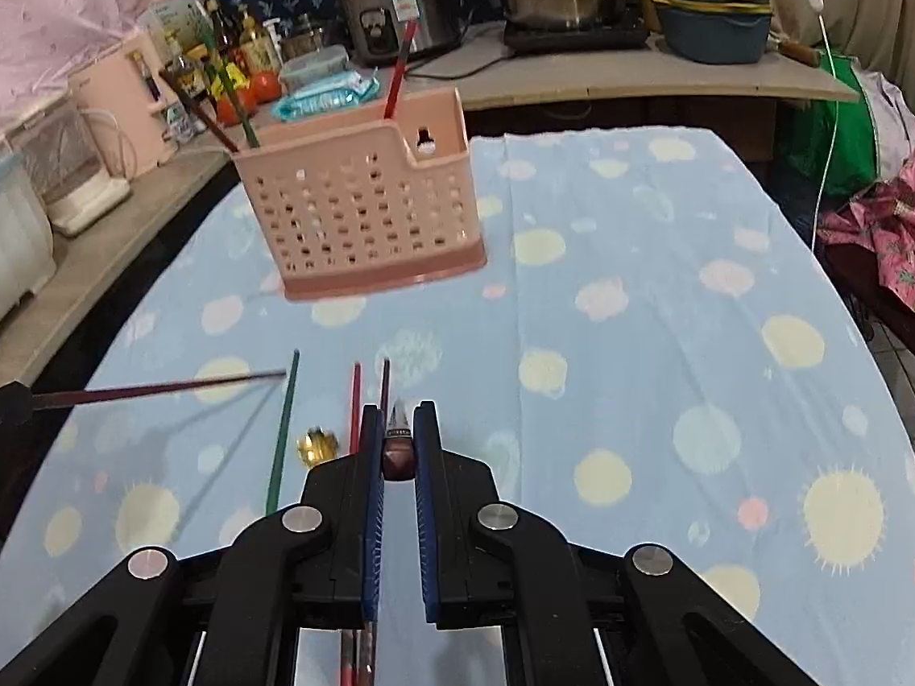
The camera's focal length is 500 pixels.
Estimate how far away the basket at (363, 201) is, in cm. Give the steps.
Physical size ~ 18.1 cm
Opposite edges: (259, 223), (472, 176)
Size in the image = sqrt((472 - 259)**2 + (223 - 176)**2) = 218 px
Depth = focal length * physical size / size in the image = 500 * 18.1 / 218 = 41.5 cm
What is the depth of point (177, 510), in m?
0.304
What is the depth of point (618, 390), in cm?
29.8
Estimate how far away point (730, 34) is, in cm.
60.4
